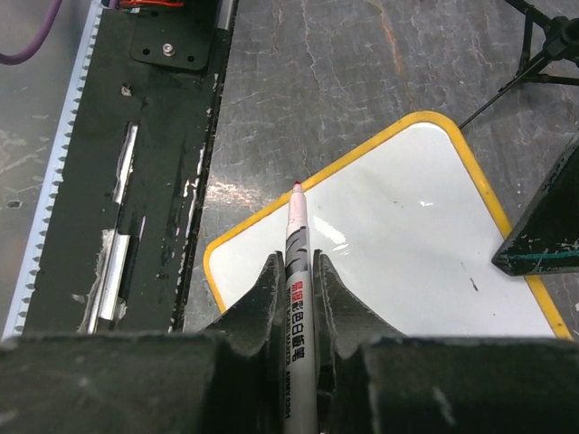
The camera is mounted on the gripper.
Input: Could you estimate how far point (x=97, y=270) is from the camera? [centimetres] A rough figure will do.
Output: approximately 32 centimetres
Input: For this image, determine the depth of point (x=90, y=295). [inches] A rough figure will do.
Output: approximately 13 inches
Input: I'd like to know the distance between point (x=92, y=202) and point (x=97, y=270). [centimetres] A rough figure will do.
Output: approximately 6 centimetres
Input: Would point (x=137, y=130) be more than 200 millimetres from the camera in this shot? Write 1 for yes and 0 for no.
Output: 1
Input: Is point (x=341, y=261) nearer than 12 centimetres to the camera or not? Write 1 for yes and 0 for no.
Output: 0
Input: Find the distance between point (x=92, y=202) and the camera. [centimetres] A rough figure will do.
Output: approximately 34 centimetres
